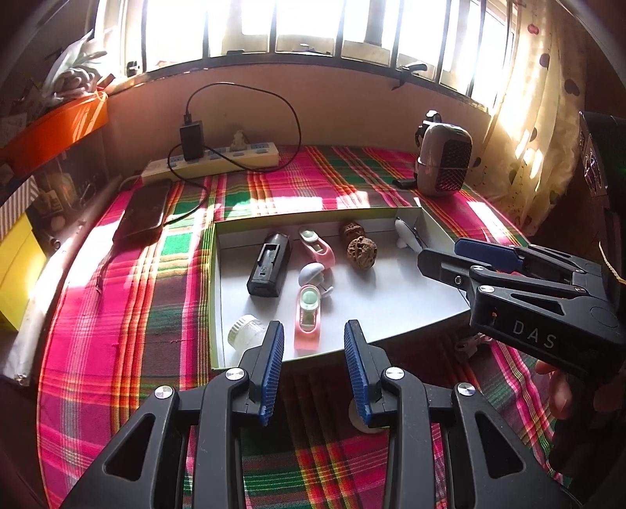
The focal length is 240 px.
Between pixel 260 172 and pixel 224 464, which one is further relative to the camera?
pixel 260 172

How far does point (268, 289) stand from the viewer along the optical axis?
19.5 cm

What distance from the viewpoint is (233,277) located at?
8.51 inches

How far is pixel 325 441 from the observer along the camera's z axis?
0.420 ft

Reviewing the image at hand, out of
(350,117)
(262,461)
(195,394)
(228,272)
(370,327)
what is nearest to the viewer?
(195,394)

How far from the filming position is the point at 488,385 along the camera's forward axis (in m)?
0.153

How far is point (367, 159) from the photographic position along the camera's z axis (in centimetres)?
47.7

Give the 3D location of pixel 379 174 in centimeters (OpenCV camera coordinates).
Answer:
(12.7, -17.7, 42.7)

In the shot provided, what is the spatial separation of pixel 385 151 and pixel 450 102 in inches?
10.45

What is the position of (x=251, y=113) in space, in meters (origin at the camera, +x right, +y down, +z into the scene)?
(-0.130, -0.323, 0.426)

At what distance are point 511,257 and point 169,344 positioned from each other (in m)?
0.268

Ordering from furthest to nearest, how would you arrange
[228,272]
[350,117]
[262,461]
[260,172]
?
[350,117]
[260,172]
[228,272]
[262,461]

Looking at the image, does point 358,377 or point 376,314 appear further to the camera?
point 376,314

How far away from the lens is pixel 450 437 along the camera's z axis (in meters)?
0.055

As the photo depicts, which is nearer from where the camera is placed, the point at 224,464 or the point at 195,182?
the point at 224,464

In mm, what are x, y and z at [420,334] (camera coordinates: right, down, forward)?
(81, 51, 164)

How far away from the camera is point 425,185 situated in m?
0.360

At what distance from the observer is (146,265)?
21.8 cm

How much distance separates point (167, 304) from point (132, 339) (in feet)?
0.157

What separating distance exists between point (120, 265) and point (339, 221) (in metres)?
0.258

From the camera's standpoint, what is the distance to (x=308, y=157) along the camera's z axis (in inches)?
17.78

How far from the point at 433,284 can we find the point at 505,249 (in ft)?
0.345

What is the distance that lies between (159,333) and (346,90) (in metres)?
0.555
